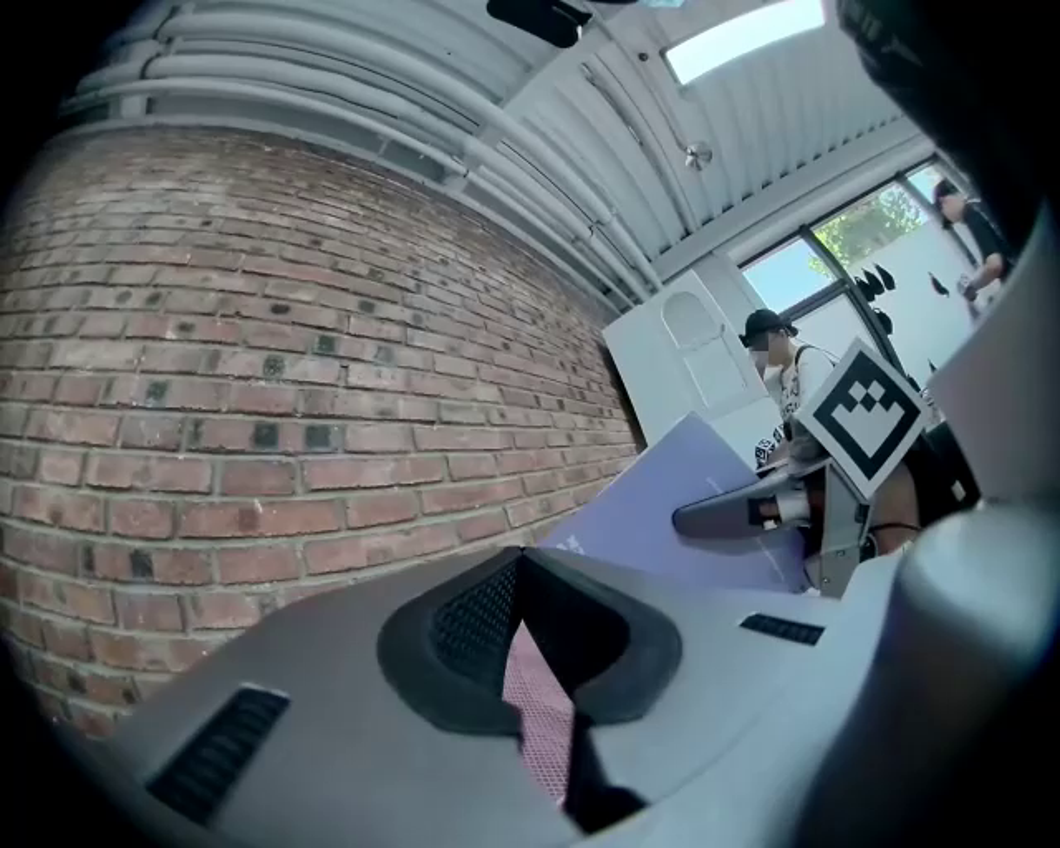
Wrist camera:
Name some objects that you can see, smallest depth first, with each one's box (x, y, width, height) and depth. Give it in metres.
1. purple board: [542, 414, 266, 177], 0.207 m
2. white door: [605, 272, 175, 195], 0.997 m

